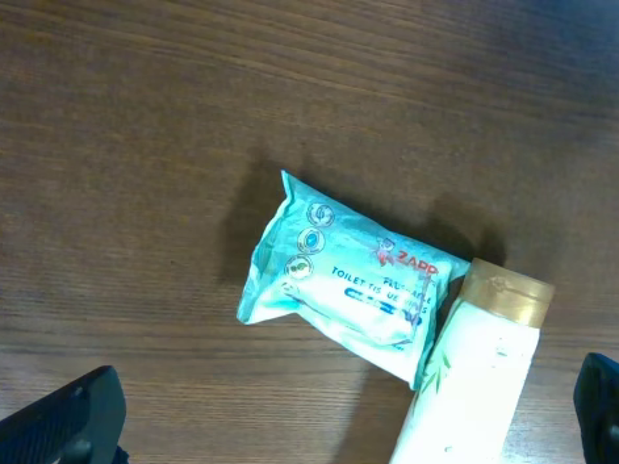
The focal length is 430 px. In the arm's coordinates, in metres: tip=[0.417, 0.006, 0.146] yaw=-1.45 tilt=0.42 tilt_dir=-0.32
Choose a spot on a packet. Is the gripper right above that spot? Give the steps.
Packet: at (341, 271)
Going straight down, the gripper lands at: (291, 285)
Error right in the image ≈ 0.026 m
Error up in the image ≈ 0.007 m
Image right, in the arm's axes = (cos(yaw), sin(yaw)) = (cos(-1.45), sin(-1.45)) = (0.121, -0.993)
Image up, in the arm's axes = (-sin(yaw), cos(yaw)) = (0.993, 0.121)
Move = error right × image right + error up × image up = 0.026 × (0.121, -0.993) + 0.007 × (0.993, 0.121) = (0.010, -0.025) m
New position = tip + move = (0.417, 0.006) + (0.010, -0.025) = (0.427, -0.019) m
Distance to move = √(0.010² + (-0.025)²) = 0.027 m
Lined up (within 0.02 m)? 0.027 ≥ 0.02, so no
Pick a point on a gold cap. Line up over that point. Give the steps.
Gold cap: at (498, 289)
Going straight down, the gripper lands at: (291, 285)
Error right in the image ≈ 0.111 m
Error up in the image ≈ -0.003 m
Image right, in the arm's axes = (cos(yaw), sin(yaw)) = (cos(-1.45), sin(-1.45)) = (0.121, -0.993)
Image up, in the arm's axes = (-sin(yaw), cos(yaw)) = (0.993, 0.121)
Move = error right × image right + error up × image up = 0.111 × (0.121, -0.993) + (-0.003) × (0.993, 0.121) = (0.010, -0.111) m
New position = tip + move = (0.417, 0.006) + (0.010, -0.111) = (0.427, -0.105) m
Distance to move = √(0.010² + (-0.111)²) = 0.111 m
Lined up before the move (within 0.02 m)? 0.111 ≥ 0.02, so no
